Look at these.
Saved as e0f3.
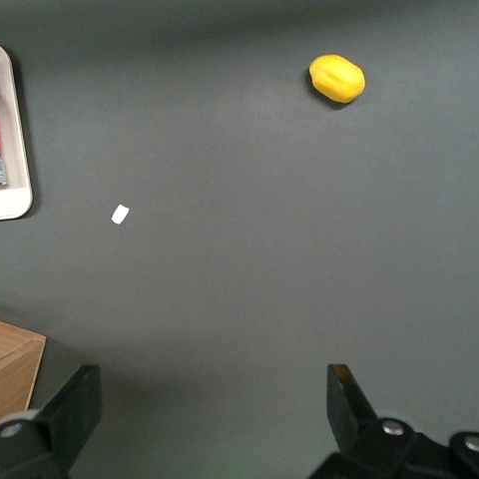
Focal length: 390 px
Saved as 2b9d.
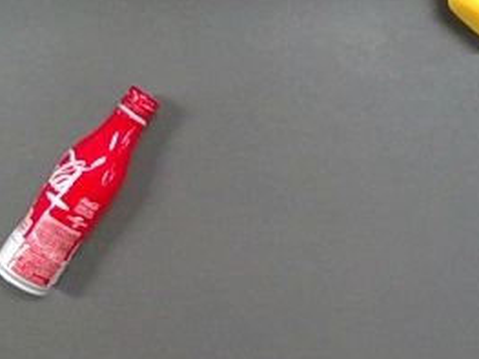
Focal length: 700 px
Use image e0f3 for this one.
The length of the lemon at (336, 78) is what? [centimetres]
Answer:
Taking its longest dimension, the lemon at (336, 78) measures about 8.3 cm.
